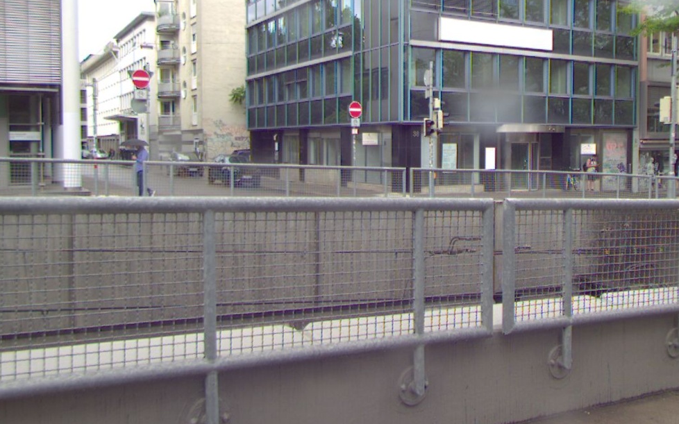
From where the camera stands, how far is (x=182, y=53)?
5646cm

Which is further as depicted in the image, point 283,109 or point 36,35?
point 283,109

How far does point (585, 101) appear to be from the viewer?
3247cm

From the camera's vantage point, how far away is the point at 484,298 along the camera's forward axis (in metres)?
13.8

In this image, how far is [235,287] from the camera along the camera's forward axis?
11301 millimetres

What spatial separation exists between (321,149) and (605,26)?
15.3 meters

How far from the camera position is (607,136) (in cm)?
3382

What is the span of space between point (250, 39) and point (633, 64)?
21.7 metres

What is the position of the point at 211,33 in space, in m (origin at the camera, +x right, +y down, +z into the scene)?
(-9.94, -13.32, 52.87)

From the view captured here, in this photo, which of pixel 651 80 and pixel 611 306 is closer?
pixel 611 306

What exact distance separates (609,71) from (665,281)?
31.8m

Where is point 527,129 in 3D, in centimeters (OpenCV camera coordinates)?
(864, -363, 3090)

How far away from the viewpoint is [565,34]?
31353 millimetres

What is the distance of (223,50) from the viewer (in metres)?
53.4

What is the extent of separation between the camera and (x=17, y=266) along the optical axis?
385 inches

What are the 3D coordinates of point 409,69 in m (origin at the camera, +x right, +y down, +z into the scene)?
(2.91, -5.67, 27.87)

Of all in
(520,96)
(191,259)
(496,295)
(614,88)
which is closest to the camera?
(191,259)

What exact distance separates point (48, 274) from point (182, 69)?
49466 mm

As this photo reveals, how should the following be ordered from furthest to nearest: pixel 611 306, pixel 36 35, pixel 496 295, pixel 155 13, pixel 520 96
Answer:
pixel 155 13 → pixel 520 96 → pixel 36 35 → pixel 611 306 → pixel 496 295

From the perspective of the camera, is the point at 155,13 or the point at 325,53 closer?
the point at 325,53

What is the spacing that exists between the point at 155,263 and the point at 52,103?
643 inches

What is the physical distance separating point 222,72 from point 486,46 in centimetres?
2944

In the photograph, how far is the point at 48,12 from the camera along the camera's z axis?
20.6 m
